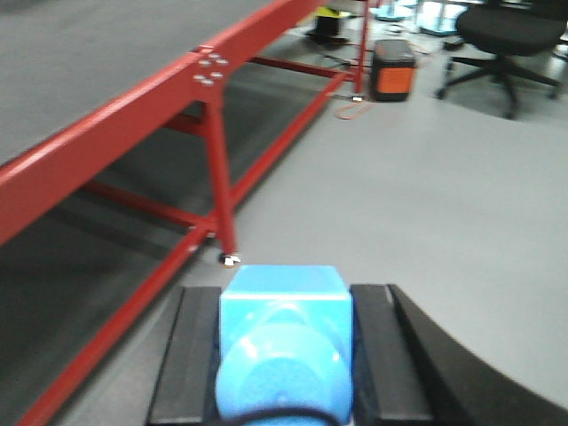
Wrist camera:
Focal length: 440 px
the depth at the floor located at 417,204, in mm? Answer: approx. 1776 mm
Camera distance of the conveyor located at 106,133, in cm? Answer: approx. 87.6 cm
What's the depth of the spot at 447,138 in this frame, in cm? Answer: approx. 212.9 cm
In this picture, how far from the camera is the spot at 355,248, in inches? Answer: approx. 63.3 in
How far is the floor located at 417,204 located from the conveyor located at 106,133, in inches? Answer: approx. 50.0 in
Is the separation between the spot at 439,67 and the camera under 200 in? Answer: yes
